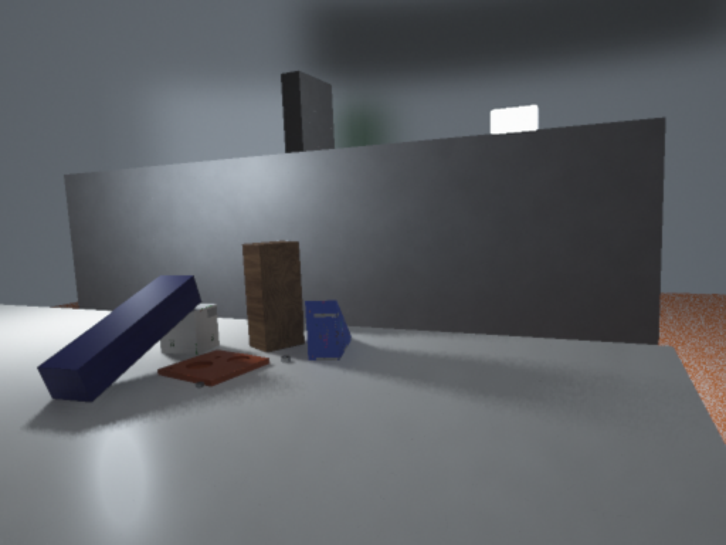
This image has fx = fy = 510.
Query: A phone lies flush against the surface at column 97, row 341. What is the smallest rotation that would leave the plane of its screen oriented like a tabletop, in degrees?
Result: 19
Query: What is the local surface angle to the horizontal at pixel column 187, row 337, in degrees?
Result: 90
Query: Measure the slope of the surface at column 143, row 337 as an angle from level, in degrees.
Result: 90
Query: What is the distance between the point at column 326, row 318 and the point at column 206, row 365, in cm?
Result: 19
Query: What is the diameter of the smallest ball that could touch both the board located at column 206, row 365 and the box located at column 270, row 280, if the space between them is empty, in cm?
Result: 4
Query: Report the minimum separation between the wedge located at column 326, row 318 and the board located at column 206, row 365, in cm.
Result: 6
